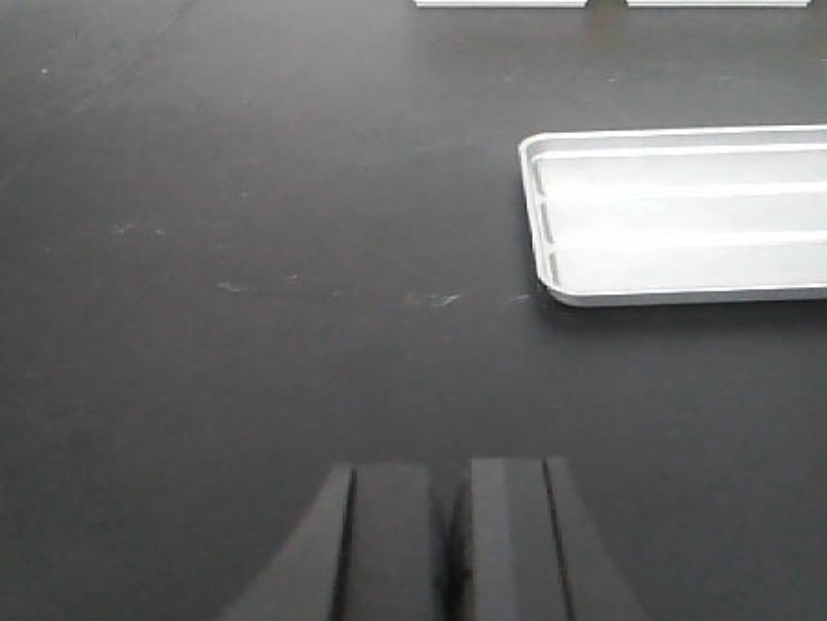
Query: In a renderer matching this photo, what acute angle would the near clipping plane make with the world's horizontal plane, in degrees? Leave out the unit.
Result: 54
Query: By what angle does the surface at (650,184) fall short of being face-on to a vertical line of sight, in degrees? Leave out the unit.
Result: 2
